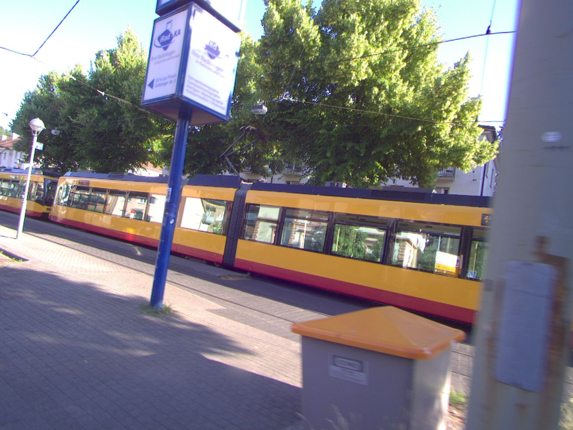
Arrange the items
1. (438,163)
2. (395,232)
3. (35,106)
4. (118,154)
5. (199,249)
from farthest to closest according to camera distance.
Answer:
(35,106) > (118,154) > (438,163) > (199,249) > (395,232)

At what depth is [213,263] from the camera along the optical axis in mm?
13596

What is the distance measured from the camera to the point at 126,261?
37.0 ft

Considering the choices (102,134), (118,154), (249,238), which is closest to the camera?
(249,238)

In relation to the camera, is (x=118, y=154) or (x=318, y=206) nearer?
(x=318, y=206)

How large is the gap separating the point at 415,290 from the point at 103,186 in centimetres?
1583

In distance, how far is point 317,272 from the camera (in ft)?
35.2

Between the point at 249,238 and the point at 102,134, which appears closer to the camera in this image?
the point at 249,238

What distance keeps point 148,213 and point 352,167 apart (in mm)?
9417

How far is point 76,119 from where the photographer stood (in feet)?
93.5

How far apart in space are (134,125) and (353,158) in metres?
14.2

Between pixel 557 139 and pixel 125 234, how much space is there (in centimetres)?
1706

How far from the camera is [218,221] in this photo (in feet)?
53.4

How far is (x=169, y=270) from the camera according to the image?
18.1ft

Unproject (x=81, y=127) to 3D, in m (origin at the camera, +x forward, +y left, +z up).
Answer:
(29.10, 17.34, 7.14)

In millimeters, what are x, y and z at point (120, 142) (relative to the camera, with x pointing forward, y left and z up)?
(27440, 13158, 5520)

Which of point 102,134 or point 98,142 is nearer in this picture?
point 98,142

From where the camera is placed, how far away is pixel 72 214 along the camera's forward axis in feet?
63.2

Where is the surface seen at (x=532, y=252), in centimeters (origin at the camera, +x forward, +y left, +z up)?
(150, -100, -15)

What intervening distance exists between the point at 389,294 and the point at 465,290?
5.88ft

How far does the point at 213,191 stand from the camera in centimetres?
1349

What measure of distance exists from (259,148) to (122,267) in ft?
52.4

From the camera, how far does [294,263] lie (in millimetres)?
11184
